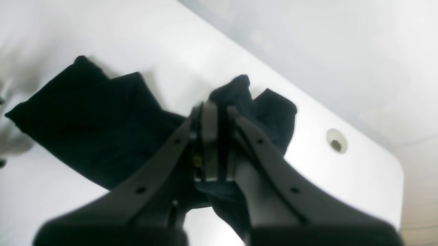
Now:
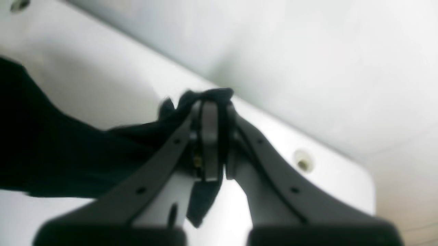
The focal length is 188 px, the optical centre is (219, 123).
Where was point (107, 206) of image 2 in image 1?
on the gripper
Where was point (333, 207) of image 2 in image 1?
on the gripper
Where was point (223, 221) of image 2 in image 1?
hidden
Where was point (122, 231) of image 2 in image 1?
on the gripper
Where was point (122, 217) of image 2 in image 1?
on the gripper
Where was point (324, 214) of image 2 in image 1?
on the gripper
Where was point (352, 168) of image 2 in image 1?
[382, 154]
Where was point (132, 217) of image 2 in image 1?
on the gripper
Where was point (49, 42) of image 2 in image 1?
out of view
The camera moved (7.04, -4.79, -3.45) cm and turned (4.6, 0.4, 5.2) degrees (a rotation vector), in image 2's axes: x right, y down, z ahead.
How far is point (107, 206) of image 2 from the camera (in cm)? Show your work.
In image 1: it moves with the camera, so can't triangulate
Depth by eye ≈ 5.0 cm
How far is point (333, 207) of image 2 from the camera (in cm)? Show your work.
In image 1: it moves with the camera, so can't triangulate
Depth by eye ≈ 5.2 cm
